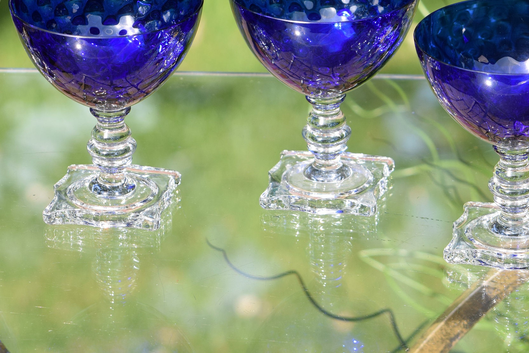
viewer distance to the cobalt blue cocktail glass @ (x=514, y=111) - 68.3 cm.
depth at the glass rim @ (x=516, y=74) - 70.9 cm.
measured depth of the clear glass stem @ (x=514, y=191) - 72.0 cm.
